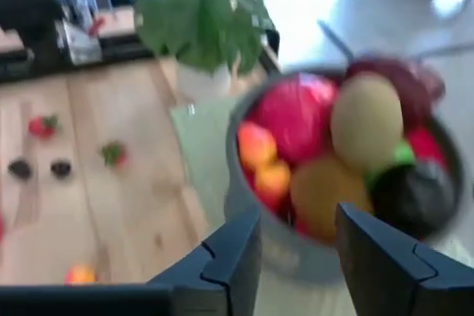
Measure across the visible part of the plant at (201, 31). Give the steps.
Physical size: about 16.4 cm
Edge pixels: (137, 31), (263, 31)
Apparent size = 263 - 137 = 126 px
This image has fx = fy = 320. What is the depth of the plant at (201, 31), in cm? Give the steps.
Distance = focal length * physical size / apparent size = 320 * 16.4 / 126 = 41.7 cm
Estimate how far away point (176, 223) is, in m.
0.433
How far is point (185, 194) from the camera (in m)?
0.460
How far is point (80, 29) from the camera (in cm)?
58.9
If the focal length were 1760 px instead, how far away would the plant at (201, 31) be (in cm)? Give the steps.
Distance = focal length * physical size / apparent size = 1760 * 16.4 / 126 = 229.1 cm
